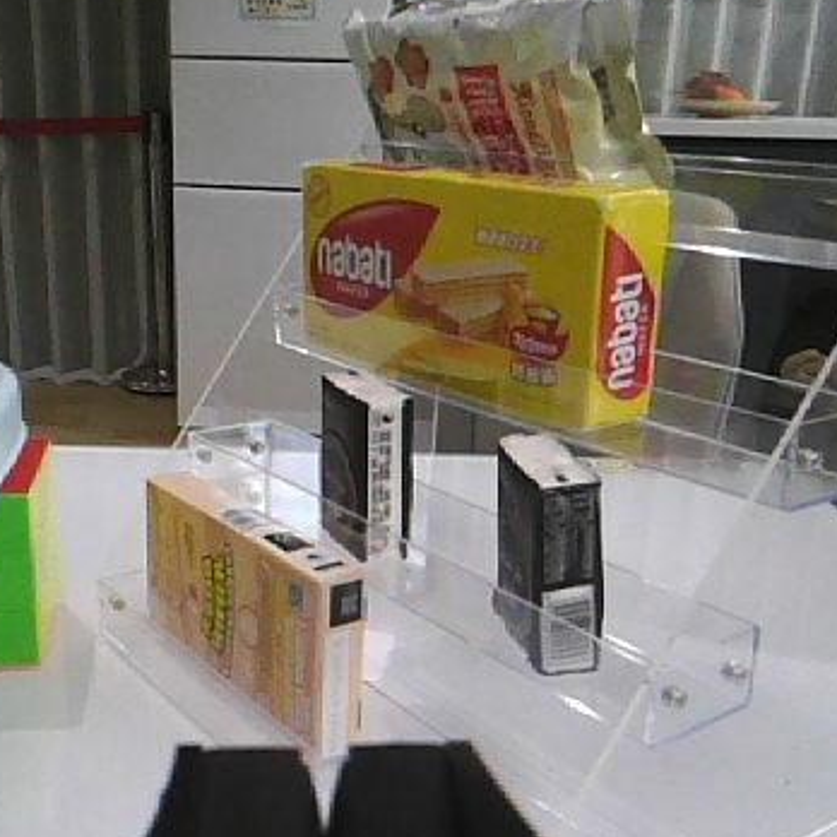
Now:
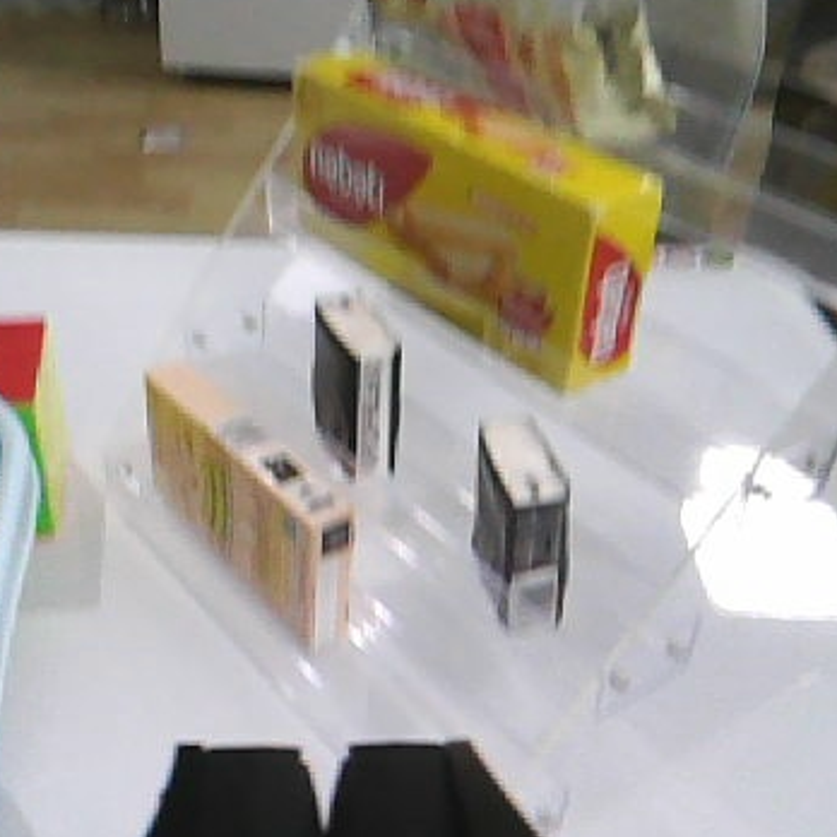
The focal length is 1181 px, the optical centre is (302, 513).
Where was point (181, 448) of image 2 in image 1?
[180, 554]
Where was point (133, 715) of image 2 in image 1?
[115, 810]
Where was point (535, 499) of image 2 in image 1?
[562, 485]
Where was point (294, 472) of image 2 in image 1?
[301, 545]
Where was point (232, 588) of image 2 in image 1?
[232, 698]
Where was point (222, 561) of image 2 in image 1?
[221, 679]
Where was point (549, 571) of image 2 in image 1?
[584, 591]
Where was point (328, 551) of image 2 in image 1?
[337, 622]
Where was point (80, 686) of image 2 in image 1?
[56, 784]
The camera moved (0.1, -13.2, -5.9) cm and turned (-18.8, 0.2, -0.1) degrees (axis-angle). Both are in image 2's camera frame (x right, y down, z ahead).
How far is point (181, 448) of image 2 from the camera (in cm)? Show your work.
In image 1: (180, 554)
Lens distortion: small
Corrected for the turn = (180, 554) rotated by (18.8, -0.2, 0.1) degrees = (171, 156)
Parallax in y = 156 − 448 = -292 px
Pixels from centre = 156 − 513 = -357 px
Depth = (focal length × move down − pixels from centre × move ahead) ÷ parallax = (1181 × (-13.2) − (-357) × (-5.9)) ÷ (-292) = (-15589.2 − 2106.3) ÷ (-292) = -17695.5 ÷ (-292) = 60.6 cm
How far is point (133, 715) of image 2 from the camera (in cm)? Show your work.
In image 1: (115, 810)
Lens distortion: small
Corrected for the turn = (115, 810) rotated by (18.8, -0.2, 0.1) degrees = (116, 416)
Parallax in y = 416 − 715 = -299 px
Pixels from centre = 416 − 513 = -97 px
Depth = (focal length × move down − pixels from centre × move ahead) ÷ parallax = (1181 × (-13.2) − (-97) × (-5.9)) ÷ (-299) = (-15589.2 − 572.3) ÷ (-299) = -16161.5 ÷ (-299) = 54.1 cm
